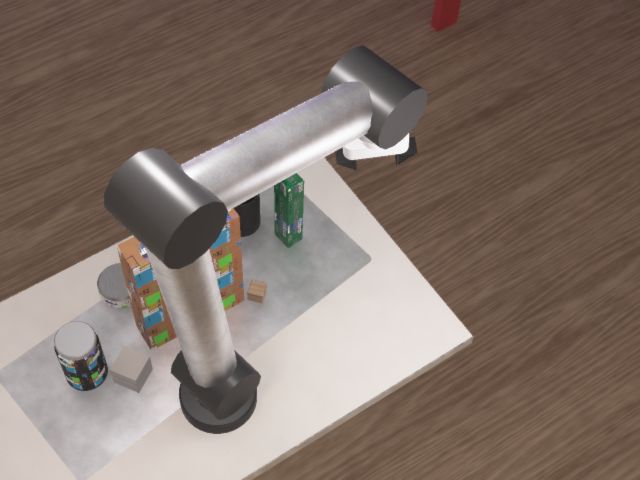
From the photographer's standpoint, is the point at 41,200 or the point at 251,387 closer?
the point at 251,387

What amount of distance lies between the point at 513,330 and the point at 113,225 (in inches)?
47.36

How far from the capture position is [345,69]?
1.482m

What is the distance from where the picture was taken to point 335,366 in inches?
75.38

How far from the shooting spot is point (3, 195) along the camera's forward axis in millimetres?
3092

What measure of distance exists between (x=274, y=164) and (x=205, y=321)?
0.291 meters

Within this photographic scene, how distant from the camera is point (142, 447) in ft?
5.961

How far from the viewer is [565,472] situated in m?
2.677

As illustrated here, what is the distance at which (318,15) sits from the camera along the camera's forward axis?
3.541m

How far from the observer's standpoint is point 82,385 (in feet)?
6.053

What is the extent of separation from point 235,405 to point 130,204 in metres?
0.622

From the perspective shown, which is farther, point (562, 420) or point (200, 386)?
point (562, 420)

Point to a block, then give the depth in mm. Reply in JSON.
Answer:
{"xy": [257, 291], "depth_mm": 1961}

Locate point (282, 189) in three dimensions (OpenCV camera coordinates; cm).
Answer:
(-6.9, -9.4, 190.6)

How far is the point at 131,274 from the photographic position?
5.593 ft

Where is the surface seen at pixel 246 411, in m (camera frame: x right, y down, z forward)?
(-0.130, 0.304, 1.823)

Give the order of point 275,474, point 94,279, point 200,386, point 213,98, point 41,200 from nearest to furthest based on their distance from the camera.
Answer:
1. point 200,386
2. point 94,279
3. point 275,474
4. point 41,200
5. point 213,98

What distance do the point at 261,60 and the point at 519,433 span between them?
149.3 cm
